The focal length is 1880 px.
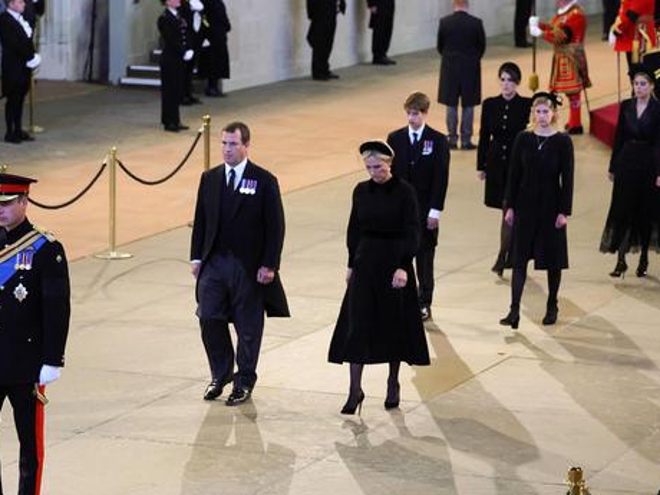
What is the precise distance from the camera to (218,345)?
472 inches

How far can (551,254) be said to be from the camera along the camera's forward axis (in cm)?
1403

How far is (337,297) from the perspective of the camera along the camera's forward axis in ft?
49.5

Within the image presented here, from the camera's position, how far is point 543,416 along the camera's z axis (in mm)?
11848

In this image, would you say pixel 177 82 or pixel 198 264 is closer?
pixel 198 264

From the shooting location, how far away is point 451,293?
50.2ft

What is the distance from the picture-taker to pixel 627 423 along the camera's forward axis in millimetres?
11741

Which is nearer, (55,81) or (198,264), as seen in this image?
(198,264)

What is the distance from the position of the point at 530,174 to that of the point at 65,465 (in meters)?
4.82

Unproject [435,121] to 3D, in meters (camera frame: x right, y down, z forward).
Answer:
(1.41, -1.68, 25.06)

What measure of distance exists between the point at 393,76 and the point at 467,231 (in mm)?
12107

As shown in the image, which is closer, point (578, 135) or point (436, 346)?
point (436, 346)

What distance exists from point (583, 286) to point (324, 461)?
5.38 m

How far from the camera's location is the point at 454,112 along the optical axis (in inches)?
900

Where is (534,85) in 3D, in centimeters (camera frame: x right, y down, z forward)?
(234, -186, 2153)

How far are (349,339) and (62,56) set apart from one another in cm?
1691

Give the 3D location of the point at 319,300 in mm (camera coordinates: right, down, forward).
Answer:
(-86, 424, 15007)

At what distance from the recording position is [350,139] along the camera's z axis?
76.7 ft

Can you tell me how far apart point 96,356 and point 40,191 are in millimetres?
6547

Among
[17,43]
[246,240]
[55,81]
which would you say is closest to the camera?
[246,240]

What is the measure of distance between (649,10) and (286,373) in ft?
41.9

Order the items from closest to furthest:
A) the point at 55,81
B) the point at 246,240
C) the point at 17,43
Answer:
the point at 246,240
the point at 17,43
the point at 55,81

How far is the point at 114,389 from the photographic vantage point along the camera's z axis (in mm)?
12297
